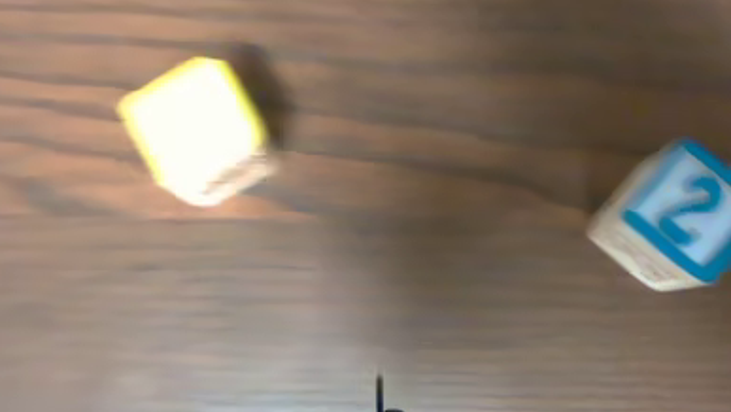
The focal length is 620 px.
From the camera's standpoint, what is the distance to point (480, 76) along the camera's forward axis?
0.689 ft

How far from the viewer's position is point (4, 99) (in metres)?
0.215

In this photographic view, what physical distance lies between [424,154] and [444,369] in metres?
0.070

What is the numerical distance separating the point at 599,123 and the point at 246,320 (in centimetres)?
13.2

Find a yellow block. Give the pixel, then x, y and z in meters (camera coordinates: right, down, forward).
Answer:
(197, 125), at (-0.049, -0.023, 0.178)

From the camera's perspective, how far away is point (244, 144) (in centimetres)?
17.7

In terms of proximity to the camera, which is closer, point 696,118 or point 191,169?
point 191,169

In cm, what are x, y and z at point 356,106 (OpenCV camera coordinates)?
(-0.3, -3.3, 20.9)

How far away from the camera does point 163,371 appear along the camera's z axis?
19.4 cm

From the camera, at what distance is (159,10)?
0.720 ft

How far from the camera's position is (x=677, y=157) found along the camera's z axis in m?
0.171

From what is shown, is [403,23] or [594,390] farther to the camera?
[403,23]

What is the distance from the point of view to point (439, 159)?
0.205 metres

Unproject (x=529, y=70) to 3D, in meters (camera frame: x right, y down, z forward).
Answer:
(0.055, -0.045, 0.210)

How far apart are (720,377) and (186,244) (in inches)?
6.86

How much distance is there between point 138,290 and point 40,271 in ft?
0.115

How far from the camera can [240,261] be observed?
200mm
